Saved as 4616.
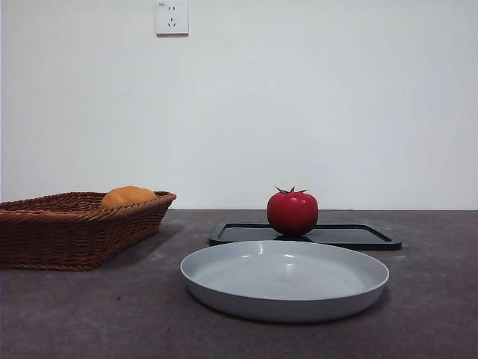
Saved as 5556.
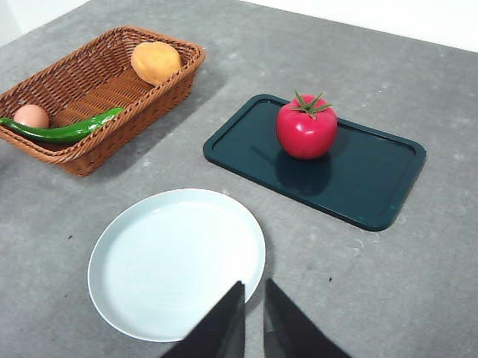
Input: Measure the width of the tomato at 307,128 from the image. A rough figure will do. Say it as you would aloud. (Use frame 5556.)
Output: seventy-five millimetres
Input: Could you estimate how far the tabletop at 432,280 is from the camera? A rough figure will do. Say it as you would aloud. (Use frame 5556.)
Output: three hundred ninety millimetres
